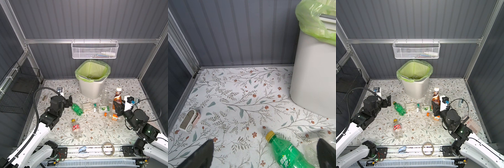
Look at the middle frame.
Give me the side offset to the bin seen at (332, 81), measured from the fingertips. Right by 17.0 cm
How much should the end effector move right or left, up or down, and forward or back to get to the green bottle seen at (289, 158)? Right by 6.3 cm, down by 17.5 cm, forward by 9.1 cm
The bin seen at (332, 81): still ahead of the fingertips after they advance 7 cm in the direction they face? Yes
